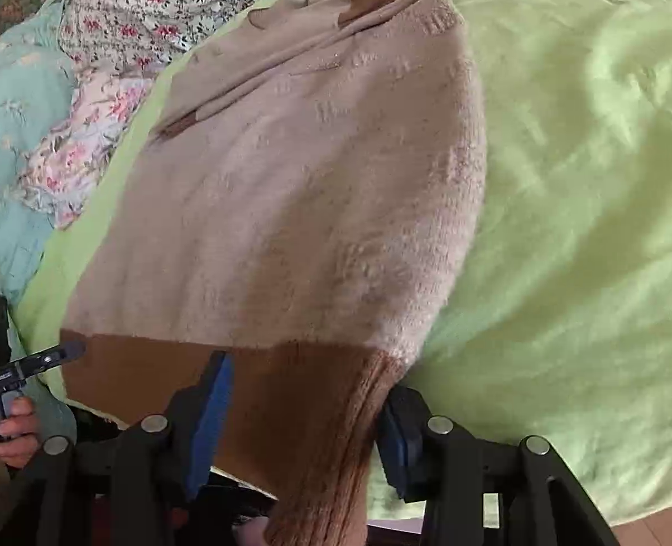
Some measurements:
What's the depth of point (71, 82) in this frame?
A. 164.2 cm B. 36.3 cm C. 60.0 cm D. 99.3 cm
C
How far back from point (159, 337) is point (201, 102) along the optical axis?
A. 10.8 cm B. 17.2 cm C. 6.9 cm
B
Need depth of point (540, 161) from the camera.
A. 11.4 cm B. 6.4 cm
A
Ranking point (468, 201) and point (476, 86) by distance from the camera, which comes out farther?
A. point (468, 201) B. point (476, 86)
B
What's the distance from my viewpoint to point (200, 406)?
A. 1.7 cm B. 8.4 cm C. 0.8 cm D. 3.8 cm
B
